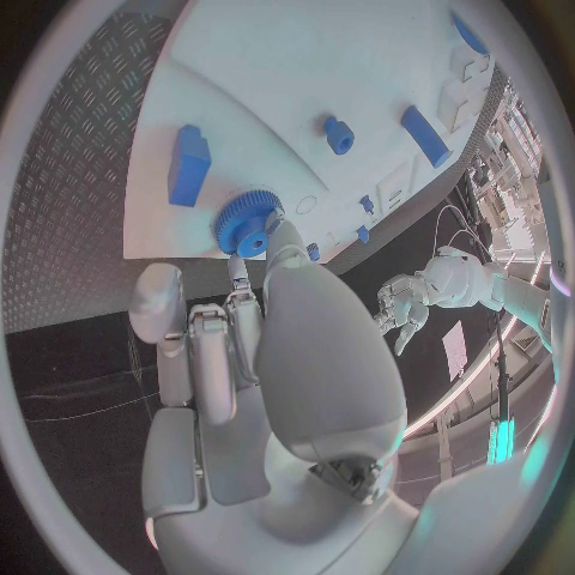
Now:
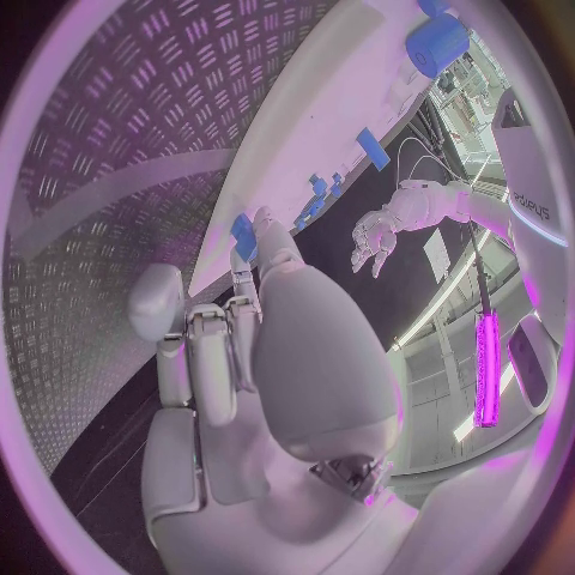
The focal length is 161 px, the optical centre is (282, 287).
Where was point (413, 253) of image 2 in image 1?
[432, 343]
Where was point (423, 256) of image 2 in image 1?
[441, 349]
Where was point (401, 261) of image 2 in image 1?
[417, 349]
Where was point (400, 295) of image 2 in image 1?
[410, 385]
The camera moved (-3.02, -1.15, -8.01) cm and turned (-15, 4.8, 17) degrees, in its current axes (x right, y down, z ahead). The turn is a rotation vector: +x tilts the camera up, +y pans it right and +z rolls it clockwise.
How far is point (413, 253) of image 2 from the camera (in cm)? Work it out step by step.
Match in image 1: (432, 343)
Lens distortion: too large to triangulate
Depth by eye ≈ 97.1 cm
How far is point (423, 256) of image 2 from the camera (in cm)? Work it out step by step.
Match in image 1: (441, 349)
Lens distortion: too large to triangulate
Depth by eye ≈ 95.6 cm
